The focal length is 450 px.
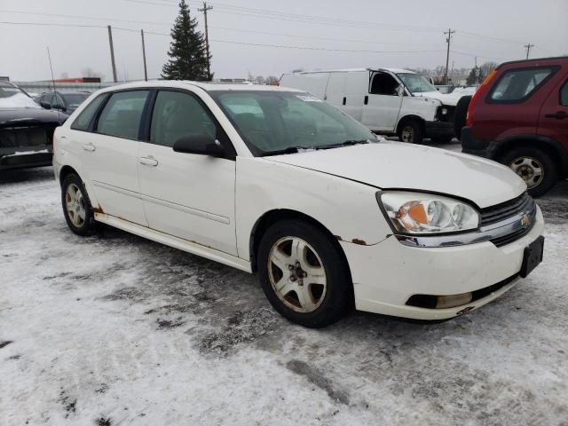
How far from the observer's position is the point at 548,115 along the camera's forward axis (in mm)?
5492

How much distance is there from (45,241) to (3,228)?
861 millimetres

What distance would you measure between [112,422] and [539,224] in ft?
8.87

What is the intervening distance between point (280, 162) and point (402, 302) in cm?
109

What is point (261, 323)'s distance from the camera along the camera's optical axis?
2.85m

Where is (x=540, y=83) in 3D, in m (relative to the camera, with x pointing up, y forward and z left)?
(1.61, 5.60, -3.20)

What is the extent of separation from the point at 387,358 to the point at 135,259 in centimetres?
245

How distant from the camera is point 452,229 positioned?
7.54ft

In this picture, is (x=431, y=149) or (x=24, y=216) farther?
(x=24, y=216)

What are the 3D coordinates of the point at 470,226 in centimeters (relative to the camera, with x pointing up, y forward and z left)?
(-7, 234, -97)

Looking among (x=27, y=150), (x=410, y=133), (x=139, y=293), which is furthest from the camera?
(x=410, y=133)

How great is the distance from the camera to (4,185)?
7410mm

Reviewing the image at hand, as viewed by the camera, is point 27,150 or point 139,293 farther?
point 27,150

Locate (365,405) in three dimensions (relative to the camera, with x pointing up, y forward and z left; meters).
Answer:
(-0.90, 2.09, -0.38)

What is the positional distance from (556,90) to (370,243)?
14.9 ft

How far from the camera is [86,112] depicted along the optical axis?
450cm

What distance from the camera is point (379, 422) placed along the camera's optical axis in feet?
6.51

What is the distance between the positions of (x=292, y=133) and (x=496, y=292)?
1.71 metres

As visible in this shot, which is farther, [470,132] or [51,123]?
[51,123]

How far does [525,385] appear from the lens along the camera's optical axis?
220 cm

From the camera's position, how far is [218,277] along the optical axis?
3.59 metres

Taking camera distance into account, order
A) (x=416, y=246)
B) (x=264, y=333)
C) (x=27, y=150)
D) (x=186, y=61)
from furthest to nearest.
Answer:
(x=186, y=61) → (x=27, y=150) → (x=264, y=333) → (x=416, y=246)

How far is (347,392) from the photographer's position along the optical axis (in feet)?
7.15
